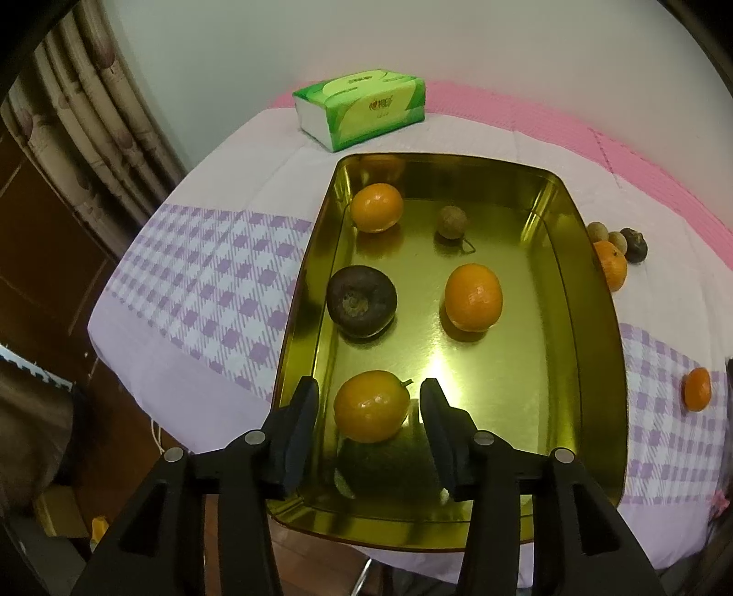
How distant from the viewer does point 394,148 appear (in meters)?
0.27

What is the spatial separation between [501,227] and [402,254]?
0.287 ft

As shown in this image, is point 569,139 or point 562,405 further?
point 569,139

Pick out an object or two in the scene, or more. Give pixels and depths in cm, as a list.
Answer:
- glossy round orange (371, 406): 12.5 cm
- shiny gold metal tray (591, 294): 13.6 cm
- soft matte woven cloth (206, 275): 21.4 cm

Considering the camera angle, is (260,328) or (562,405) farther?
(260,328)

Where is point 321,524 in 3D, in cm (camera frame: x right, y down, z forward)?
(-2.2, 9.9, 10.2)

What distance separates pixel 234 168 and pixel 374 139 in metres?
0.17

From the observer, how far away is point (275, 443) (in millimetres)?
75

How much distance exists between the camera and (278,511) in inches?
3.89

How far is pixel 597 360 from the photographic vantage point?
125mm

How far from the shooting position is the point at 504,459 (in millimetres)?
66

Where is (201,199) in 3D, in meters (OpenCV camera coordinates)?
(-0.195, -0.130, 0.270)

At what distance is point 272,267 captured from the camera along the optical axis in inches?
8.10

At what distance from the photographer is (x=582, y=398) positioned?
5.37 inches

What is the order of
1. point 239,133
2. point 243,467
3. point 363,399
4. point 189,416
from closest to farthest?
point 243,467
point 363,399
point 189,416
point 239,133

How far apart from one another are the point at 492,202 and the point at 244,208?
0.751 ft

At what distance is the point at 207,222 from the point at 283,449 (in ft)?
0.85

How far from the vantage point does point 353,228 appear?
0.699 ft
